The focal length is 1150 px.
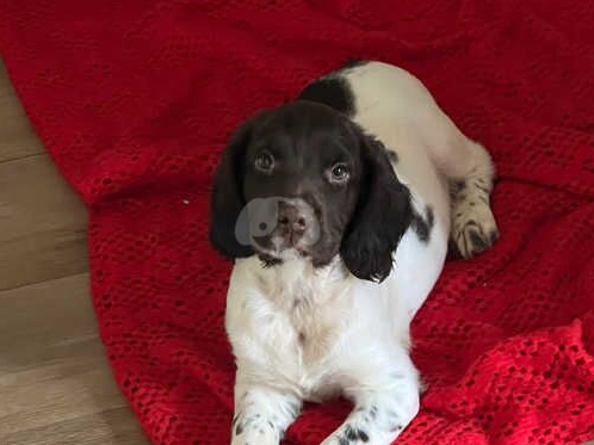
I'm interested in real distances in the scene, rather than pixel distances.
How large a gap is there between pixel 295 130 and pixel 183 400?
2.32ft

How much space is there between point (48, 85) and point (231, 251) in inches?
57.3

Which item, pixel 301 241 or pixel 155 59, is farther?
pixel 155 59

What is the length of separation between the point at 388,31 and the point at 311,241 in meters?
1.58

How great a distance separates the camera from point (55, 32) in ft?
12.2

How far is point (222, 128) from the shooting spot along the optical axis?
330 cm

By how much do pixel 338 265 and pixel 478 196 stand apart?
734 mm

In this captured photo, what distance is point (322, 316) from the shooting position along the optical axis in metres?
2.37

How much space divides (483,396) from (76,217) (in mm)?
1288

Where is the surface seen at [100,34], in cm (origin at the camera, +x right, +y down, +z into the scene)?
(-63, -61, 370)

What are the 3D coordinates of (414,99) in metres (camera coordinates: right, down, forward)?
(0.30, -0.31, 2.90)

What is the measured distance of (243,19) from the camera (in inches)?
142

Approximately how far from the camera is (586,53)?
340cm

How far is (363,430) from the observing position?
2.33 meters

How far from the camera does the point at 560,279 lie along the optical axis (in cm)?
277

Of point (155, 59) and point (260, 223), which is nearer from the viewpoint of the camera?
point (260, 223)

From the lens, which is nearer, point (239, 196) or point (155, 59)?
point (239, 196)

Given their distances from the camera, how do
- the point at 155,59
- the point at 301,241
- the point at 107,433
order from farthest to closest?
the point at 155,59 > the point at 107,433 > the point at 301,241

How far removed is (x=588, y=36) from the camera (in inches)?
137

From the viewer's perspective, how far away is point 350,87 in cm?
285

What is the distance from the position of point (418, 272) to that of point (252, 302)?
444 mm

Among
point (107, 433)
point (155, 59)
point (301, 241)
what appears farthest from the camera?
point (155, 59)

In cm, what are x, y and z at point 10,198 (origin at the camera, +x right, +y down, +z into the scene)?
(-81, -7, 326)
